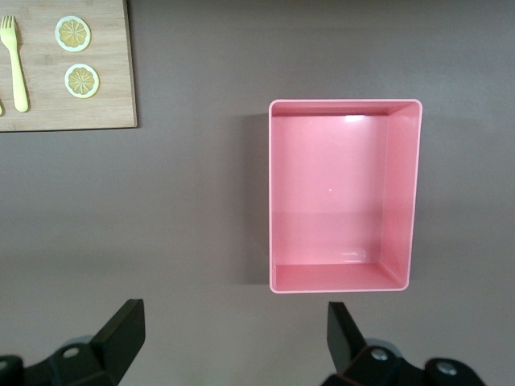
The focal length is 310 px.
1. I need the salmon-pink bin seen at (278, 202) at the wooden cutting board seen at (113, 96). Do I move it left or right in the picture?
left
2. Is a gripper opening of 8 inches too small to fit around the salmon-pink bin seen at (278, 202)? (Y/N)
Y
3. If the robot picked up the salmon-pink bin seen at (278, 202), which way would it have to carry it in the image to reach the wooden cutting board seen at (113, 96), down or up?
up
